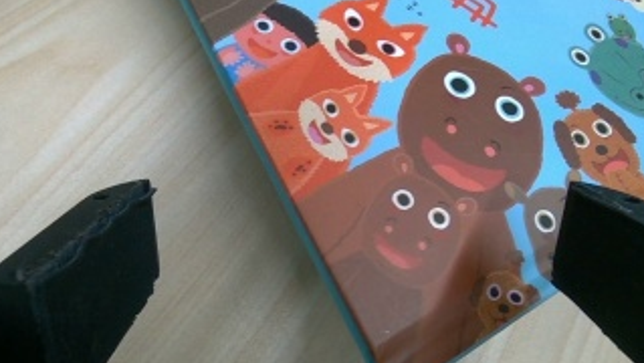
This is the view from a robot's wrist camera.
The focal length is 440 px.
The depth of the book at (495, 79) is 0.12 m.
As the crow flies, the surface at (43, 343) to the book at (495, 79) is 0.12 m.
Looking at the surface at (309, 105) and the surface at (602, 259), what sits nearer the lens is the surface at (602, 259).
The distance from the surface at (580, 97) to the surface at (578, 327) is 0.08 m.
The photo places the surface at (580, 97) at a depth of 0.13 m.
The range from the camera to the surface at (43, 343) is 0.06 m.
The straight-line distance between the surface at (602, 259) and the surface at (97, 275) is 0.09 m.
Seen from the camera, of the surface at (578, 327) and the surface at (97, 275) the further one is the surface at (578, 327).
